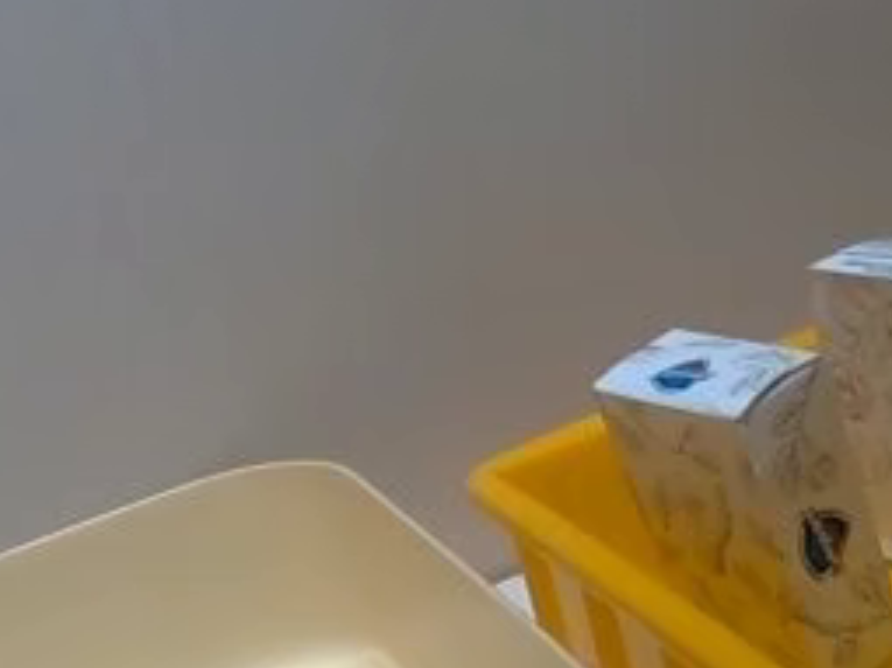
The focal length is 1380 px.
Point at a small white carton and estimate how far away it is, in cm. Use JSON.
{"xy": [722, 428], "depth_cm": 34.7}
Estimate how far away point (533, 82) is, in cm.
47.6
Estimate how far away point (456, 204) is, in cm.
47.8
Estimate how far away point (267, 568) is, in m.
0.473
